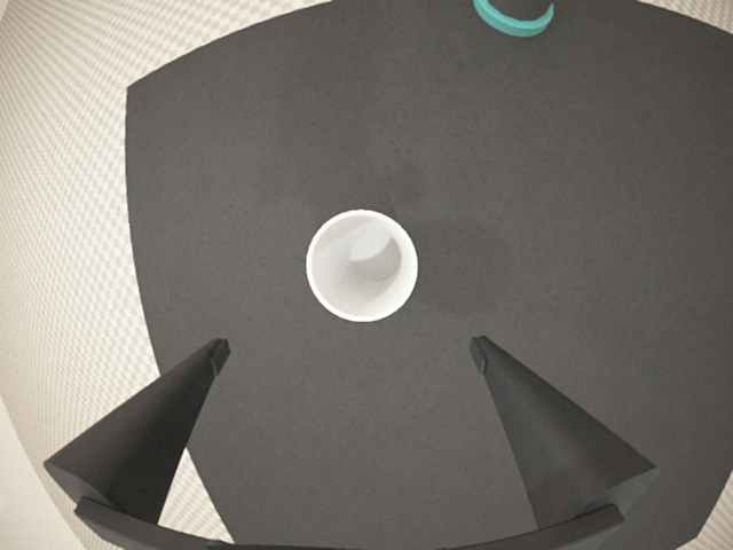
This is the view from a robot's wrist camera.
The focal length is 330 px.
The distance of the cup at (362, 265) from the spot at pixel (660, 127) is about 391 mm.
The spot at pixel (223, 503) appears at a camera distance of 408 mm.
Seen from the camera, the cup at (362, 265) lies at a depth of 319 mm.
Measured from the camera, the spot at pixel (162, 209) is 350 mm away.
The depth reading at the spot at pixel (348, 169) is 312 mm.
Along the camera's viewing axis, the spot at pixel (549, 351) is 306 mm out.
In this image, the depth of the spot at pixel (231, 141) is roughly 326 mm.
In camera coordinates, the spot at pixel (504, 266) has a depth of 303 mm.
